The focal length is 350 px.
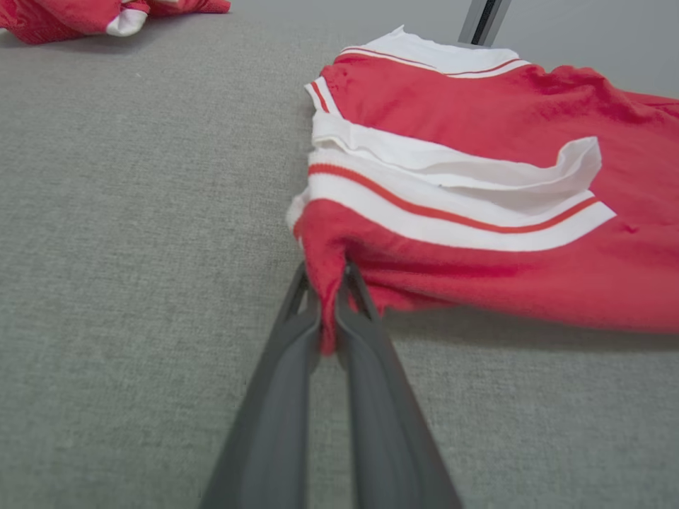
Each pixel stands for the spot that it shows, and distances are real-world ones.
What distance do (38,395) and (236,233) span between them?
0.299ft

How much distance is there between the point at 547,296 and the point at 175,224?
161 mm

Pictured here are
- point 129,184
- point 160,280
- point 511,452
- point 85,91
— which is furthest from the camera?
point 85,91

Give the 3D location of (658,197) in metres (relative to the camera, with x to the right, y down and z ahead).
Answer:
(0.194, -0.035, 0.202)

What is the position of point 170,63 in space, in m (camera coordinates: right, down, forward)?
(-0.122, -0.139, 0.248)

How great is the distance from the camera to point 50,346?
0.381 feet

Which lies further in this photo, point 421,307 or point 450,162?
point 450,162

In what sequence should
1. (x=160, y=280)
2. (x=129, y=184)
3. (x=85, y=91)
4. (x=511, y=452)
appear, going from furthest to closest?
(x=85, y=91) → (x=129, y=184) → (x=160, y=280) → (x=511, y=452)

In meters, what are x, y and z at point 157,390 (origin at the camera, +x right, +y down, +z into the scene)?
(-0.062, 0.046, 0.113)

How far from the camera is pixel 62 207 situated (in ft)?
0.49

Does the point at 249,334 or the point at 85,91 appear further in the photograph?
the point at 85,91

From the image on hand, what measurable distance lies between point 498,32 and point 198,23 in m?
0.63

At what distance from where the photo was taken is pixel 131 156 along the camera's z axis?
176 mm

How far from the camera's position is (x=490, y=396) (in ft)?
0.41

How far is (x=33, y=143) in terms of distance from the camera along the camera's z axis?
174mm

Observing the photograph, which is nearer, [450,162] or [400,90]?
[450,162]

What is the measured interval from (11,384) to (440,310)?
15.8 centimetres

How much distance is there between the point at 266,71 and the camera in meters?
0.25

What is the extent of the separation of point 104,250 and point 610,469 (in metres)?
0.21

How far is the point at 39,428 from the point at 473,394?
14.7 cm

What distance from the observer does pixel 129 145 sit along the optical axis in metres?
0.18

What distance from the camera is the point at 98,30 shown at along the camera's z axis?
23.8cm

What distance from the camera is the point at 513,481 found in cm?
10.7
